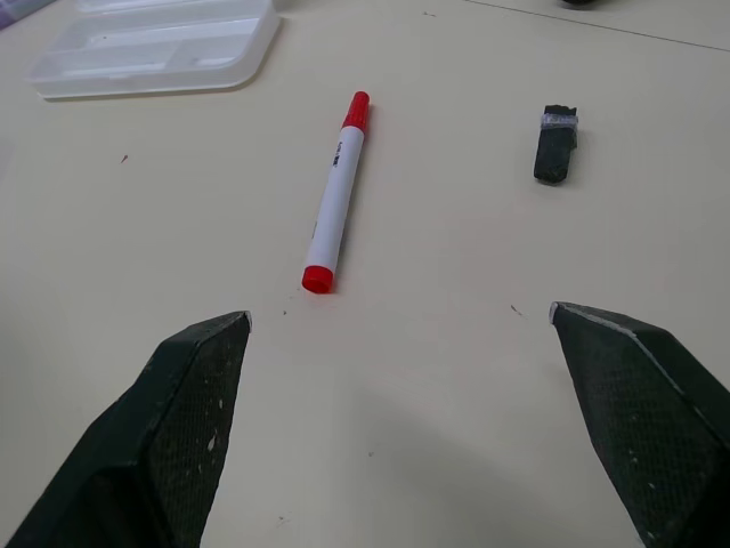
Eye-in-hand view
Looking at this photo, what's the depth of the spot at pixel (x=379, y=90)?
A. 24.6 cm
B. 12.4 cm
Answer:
A. 24.6 cm
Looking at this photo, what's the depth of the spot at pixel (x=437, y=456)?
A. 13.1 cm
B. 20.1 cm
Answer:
A. 13.1 cm
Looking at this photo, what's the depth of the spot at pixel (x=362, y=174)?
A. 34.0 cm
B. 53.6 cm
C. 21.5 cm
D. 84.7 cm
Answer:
C. 21.5 cm
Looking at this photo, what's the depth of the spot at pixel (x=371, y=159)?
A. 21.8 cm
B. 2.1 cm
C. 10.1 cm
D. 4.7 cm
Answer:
A. 21.8 cm
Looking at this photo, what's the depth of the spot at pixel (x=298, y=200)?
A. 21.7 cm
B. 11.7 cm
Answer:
A. 21.7 cm
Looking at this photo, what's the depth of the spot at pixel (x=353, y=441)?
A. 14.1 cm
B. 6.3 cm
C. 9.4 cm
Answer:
A. 14.1 cm
